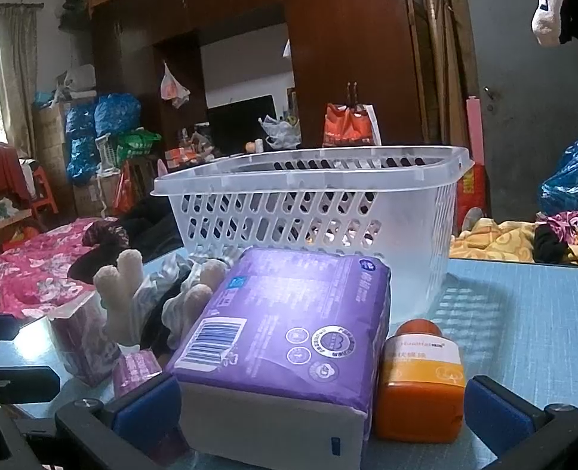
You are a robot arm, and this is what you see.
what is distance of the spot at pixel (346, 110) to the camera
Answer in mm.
2574 mm.
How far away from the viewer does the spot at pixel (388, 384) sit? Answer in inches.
8.4 in.
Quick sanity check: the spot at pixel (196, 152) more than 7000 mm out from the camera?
No.
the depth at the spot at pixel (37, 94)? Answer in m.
3.363 m.
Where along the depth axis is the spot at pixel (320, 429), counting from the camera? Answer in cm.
18.0 cm.
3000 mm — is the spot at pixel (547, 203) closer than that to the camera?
Yes.
